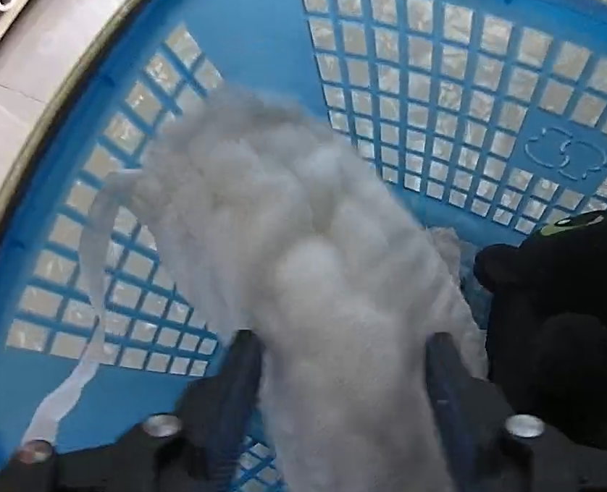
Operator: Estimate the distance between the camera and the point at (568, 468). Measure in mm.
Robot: 59 mm
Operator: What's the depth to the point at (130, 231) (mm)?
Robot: 140 mm
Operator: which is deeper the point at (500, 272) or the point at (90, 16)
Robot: the point at (90, 16)
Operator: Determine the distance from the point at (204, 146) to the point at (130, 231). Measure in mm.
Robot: 38 mm
